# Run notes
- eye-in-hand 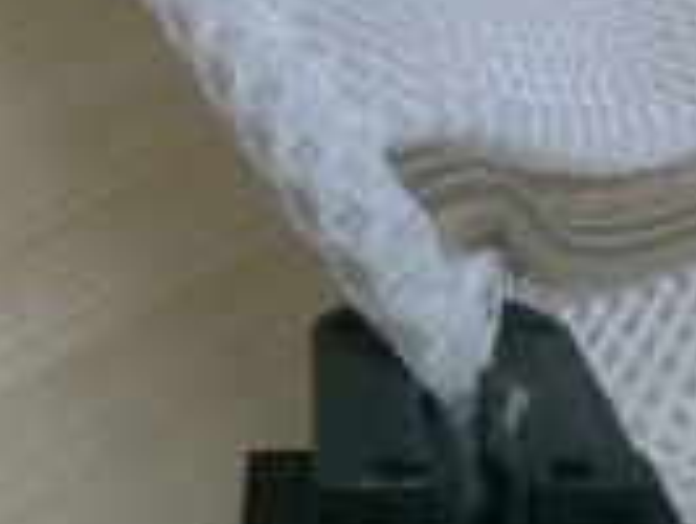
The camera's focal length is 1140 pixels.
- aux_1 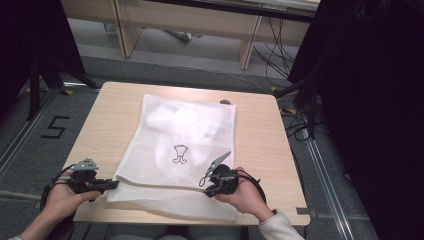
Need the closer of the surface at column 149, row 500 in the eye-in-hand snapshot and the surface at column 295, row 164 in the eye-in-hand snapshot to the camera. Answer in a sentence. Between the surface at column 149, row 500 in the eye-in-hand snapshot and the surface at column 295, row 164 in the eye-in-hand snapshot, the lens is nearest to the surface at column 295, row 164 in the eye-in-hand snapshot.
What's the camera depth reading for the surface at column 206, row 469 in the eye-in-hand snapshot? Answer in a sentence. The depth of the surface at column 206, row 469 in the eye-in-hand snapshot is 13.4 centimetres.
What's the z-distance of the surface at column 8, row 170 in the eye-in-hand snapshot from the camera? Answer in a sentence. The estimated depth of the surface at column 8, row 170 in the eye-in-hand snapshot from the camera is 14.6 centimetres.
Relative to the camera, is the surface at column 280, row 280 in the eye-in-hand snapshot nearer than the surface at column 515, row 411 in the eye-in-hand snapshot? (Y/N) N
